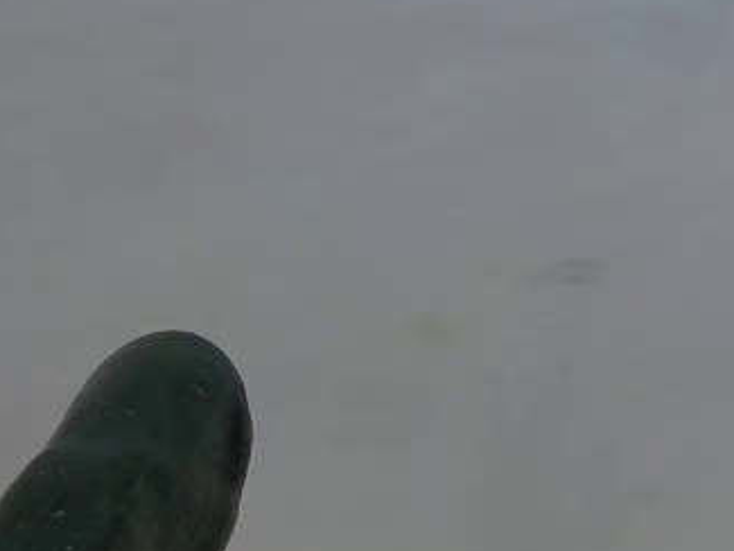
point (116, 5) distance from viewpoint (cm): 34.8
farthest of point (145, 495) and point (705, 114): point (705, 114)
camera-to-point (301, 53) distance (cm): 36.4
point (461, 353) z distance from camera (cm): 44.4
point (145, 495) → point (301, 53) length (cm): 30.9
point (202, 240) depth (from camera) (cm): 39.7
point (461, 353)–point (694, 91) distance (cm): 16.0
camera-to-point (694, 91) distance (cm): 38.9
